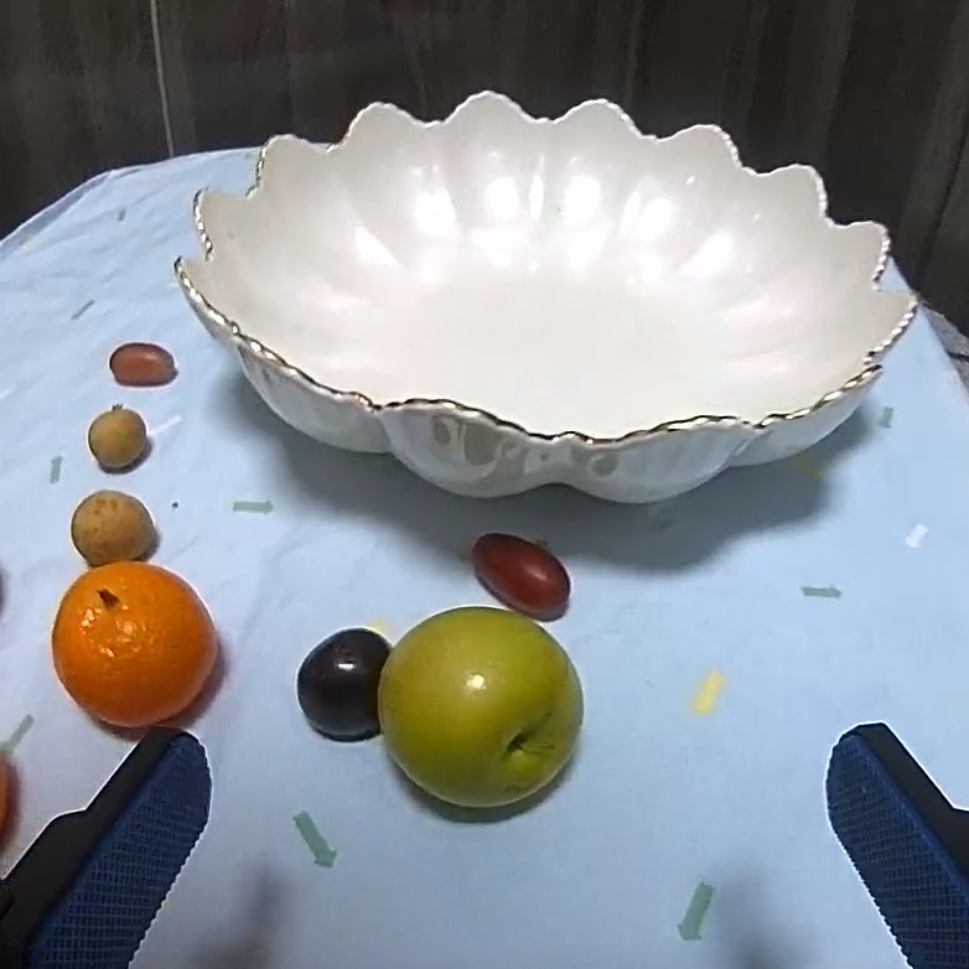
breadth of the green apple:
0.047 m
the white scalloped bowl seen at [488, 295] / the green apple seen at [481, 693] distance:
0.228 m
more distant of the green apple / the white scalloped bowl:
the white scalloped bowl
